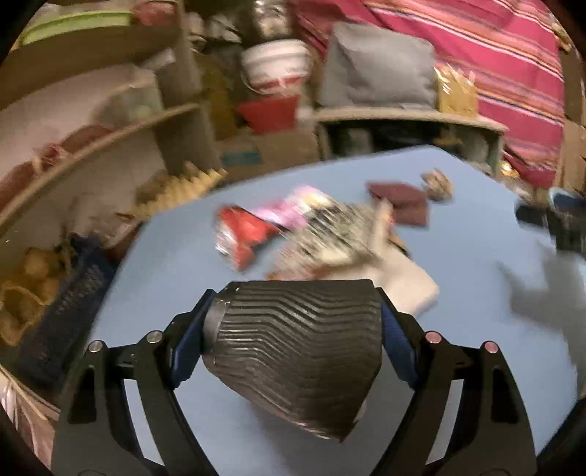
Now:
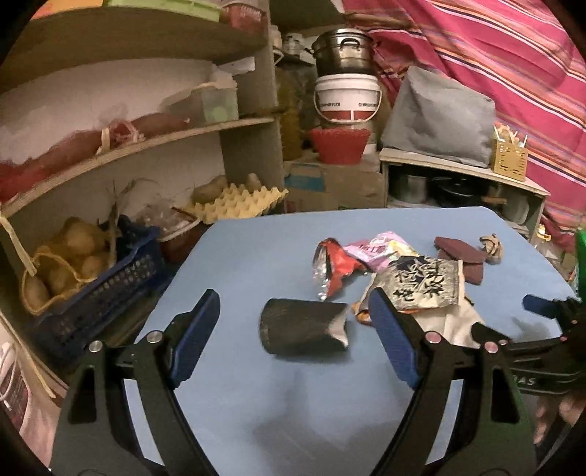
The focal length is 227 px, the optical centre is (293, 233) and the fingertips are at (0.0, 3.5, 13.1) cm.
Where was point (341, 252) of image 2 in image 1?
[248, 217]
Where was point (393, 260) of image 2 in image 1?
[309, 216]
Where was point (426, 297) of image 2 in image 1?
[336, 252]
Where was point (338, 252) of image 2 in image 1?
[243, 218]
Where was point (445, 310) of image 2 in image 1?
[362, 263]
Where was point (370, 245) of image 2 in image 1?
[284, 204]
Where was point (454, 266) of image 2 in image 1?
[374, 209]
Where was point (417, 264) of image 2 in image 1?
[327, 215]
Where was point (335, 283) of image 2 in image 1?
[243, 252]
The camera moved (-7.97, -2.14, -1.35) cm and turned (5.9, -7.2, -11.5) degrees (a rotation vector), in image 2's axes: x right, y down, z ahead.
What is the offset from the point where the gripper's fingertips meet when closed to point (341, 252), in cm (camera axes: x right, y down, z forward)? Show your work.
In image 1: (248, 217)
Lens distortion: small
With the camera's turn undone = (248, 217) rotated by (-5.9, 7.2, 11.5) degrees = (279, 235)
Parallax in x = 279 - 341 = -62 px
Pixels from centre = 279 - 293 = -14 px
Depth = (focal length * move right - pixels from centre * move ahead) / parallax = (227 * (-7.97) - (-14) * (-1.35)) / (-62) = (-1809.19 - 18.9) / (-62) = -1828.09 / (-62) = 29.5 cm
Right of the camera: about 6.4 cm
Down from the camera: about 2.5 cm
From the fingertips = (right, down, depth) - fingertips = (6.4, 2.5, 29.5) - (0.0, 3.5, 13.1) = (6.4, -1.0, 16.4) cm
Is that point where the fingertips would close? no
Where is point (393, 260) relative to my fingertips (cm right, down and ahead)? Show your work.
In image 1: (309, 216)
Lens distortion: too large to triangulate
Estimated depth: about 26.7 cm
Right of the camera: about 12.9 cm
Down from the camera: about 3.5 cm
From the fingertips = (right, down, depth) - fingertips = (12.9, 3.5, 26.7) - (0.0, 3.5, 13.1) = (12.9, 0.0, 13.6) cm
Is that point where the fingertips would close? no
